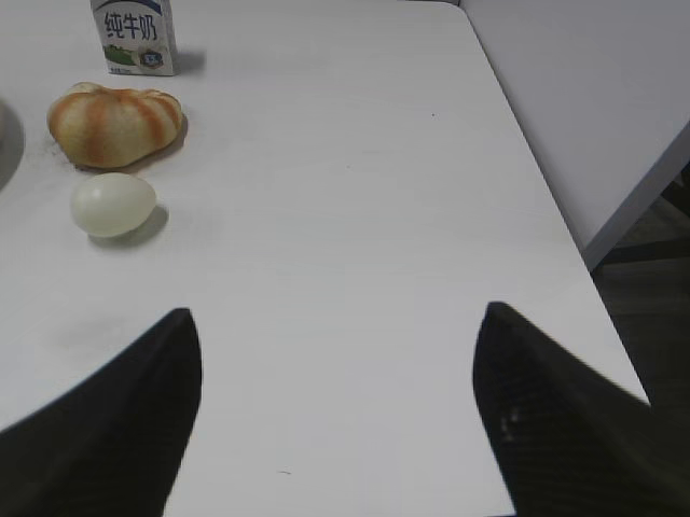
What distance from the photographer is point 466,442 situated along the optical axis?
33.3 centimetres

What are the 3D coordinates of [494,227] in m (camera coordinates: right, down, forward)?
(0.123, -0.009, 0.442)

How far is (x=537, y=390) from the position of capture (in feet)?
0.30

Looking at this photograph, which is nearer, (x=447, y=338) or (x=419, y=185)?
(x=447, y=338)

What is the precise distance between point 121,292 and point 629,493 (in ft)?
1.20

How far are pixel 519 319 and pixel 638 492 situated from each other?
0.05 meters

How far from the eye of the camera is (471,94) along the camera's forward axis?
0.55 m

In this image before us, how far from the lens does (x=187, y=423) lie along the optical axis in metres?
0.11

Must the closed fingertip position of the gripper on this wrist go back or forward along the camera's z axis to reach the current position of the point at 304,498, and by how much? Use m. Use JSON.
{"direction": "forward", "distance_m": 0.184}

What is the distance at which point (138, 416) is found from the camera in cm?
8.7

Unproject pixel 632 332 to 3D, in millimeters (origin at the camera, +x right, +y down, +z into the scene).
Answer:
(703, 231, 1317)

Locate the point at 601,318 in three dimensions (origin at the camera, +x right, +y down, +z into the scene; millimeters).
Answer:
(188, 59, 396)

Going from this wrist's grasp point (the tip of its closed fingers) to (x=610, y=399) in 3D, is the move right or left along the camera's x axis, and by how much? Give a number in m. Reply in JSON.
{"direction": "right", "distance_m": 0.041}

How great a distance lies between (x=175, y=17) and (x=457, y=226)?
0.40 meters

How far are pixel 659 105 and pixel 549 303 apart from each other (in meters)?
0.16

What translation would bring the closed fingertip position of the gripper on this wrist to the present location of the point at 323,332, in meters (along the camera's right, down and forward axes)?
(-0.015, 0.040, 0.248)

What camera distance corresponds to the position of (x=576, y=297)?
0.41 m

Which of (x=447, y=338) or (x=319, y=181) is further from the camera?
(x=319, y=181)

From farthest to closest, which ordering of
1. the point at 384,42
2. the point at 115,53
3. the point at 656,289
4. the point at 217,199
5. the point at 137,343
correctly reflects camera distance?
the point at 656,289 → the point at 384,42 → the point at 115,53 → the point at 217,199 → the point at 137,343

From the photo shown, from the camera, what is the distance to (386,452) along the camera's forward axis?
32.4 centimetres

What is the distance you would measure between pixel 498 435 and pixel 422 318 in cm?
27.6

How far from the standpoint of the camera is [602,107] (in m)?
0.44

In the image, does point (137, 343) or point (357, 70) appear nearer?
point (137, 343)

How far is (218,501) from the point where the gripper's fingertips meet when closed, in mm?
229

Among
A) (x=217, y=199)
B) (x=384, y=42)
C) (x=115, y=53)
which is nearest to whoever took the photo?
(x=217, y=199)

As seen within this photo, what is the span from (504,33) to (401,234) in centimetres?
29.3

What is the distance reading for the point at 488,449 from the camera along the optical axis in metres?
0.33
